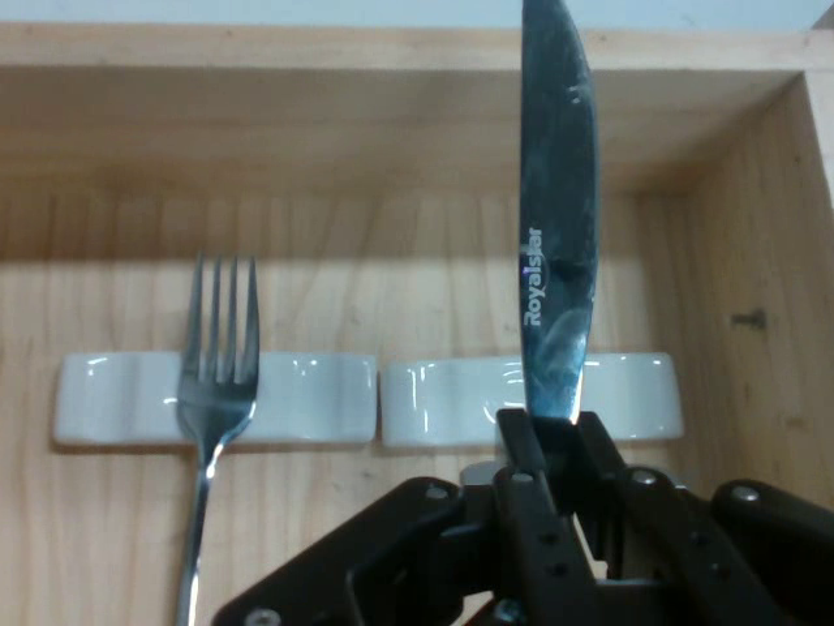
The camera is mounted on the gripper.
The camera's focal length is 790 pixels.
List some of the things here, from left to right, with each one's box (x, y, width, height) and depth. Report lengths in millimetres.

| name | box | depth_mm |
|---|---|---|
| wooden box | [0, 25, 834, 601] | 318 |
| white ceramic cutlery rest | [55, 352, 322, 94] | 292 |
| silver fork | [175, 256, 84, 370] | 292 |
| white ceramic cutlery rest | [381, 353, 302, 94] | 301 |

